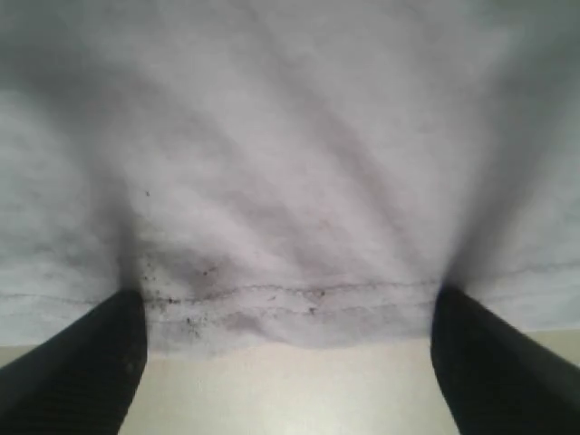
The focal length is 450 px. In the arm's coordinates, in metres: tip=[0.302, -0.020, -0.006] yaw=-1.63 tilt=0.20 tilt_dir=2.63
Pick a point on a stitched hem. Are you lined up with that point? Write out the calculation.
Stitched hem: pixel (290, 290)
Where the gripper would land: (287, 307)
Gap right in the image: about 0.001 m
Gap up in the image: about 0.005 m
Image right, in the arm's axes = (cos(yaw), sin(yaw)) = (cos(-1.63), sin(-1.63)) = (-0.059, -0.998)
Image up, in the arm's axes = (-sin(yaw), cos(yaw)) = (0.998, -0.059)
Move = gap right * image right + gap up * image up = 0.001 * (-0.059, -0.998) + 0.005 * (0.998, -0.059) = (0.005, -0.001) m
Goal = tip + move = (0.302, -0.020) + (0.005, -0.001) = (0.307, -0.021) m
Distance to move = sqrt(0.005^2 + (-0.001)^2) = 0.005 m
Lined up (within 0.02 m)? 0.005 < 0.02, so yes
